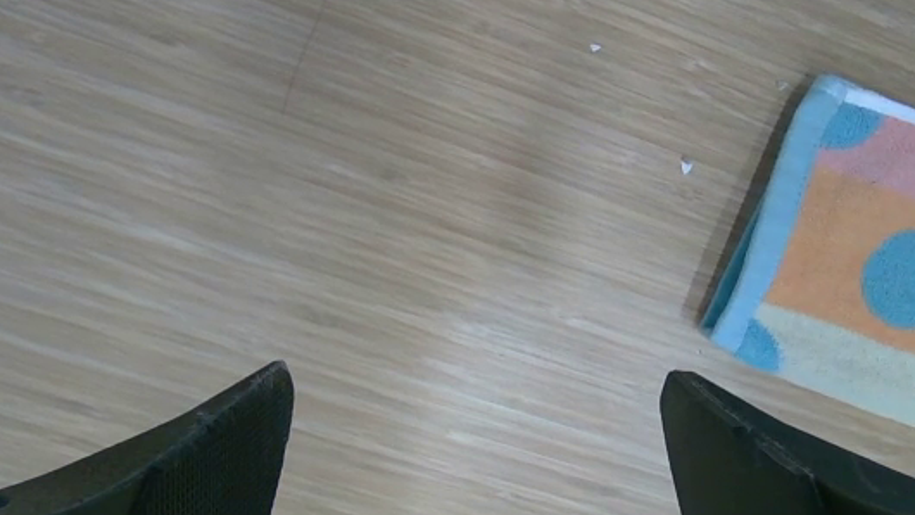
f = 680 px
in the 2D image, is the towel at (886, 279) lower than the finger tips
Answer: No.
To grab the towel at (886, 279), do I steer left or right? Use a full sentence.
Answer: The towel lies to the gripper's right.
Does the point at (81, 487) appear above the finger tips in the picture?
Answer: No.
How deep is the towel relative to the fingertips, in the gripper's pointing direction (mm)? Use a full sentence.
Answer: Along the gripper's pointing direction, the towel lies ahead of the fingertips by 117mm.
